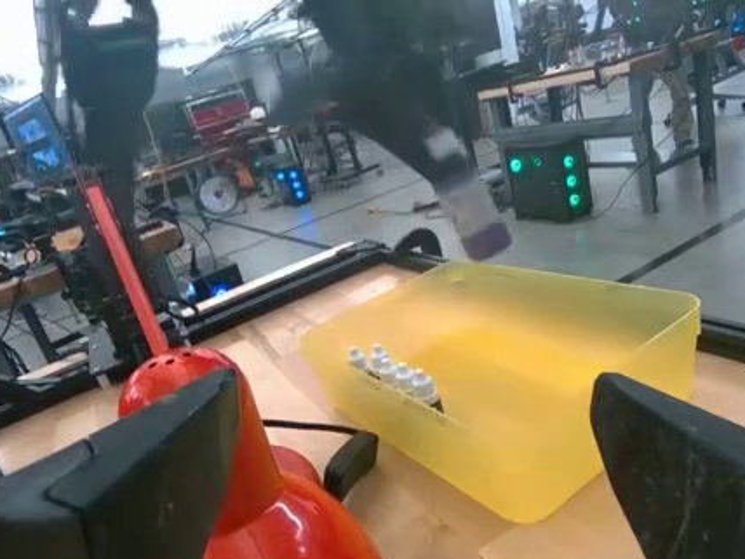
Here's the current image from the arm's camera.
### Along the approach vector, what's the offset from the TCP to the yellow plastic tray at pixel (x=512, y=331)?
38.0 cm or so.

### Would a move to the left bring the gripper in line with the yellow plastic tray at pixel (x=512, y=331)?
Nope.

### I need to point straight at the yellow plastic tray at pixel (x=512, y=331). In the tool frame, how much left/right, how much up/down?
The gripper should go 12.1 cm right and 13.8 cm down.

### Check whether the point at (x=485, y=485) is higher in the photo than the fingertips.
Nope.

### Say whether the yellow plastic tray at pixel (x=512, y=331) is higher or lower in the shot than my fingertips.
In the shot, the yellow plastic tray at pixel (x=512, y=331) appears higher than the fingertips.

